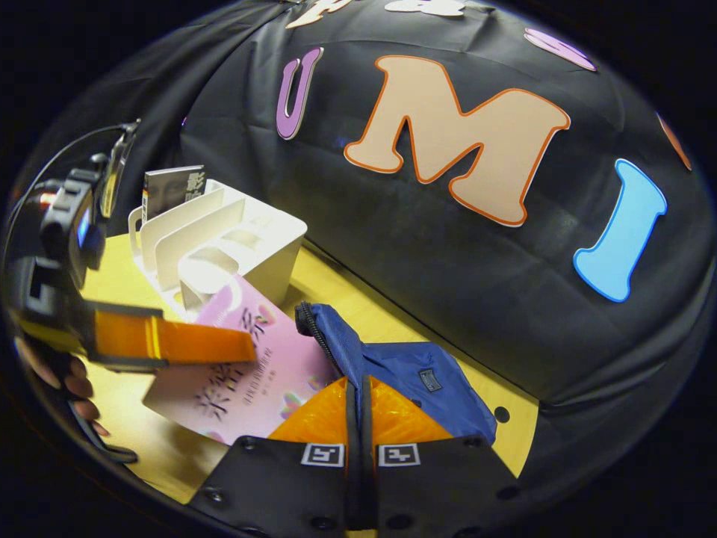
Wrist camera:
Operator: Point (510, 291) nearer to the lens than point (302, 255)? (Y/N)
Robot: Y
Operator: Point (393, 430) nearer to the lens than point (278, 211)? (Y/N)
Robot: Y
Operator: the depth at point (430, 205), in cm? No need to be exact. Answer in a sentence.
Robot: Point (430, 205) appears at a camera distance of 42 cm.
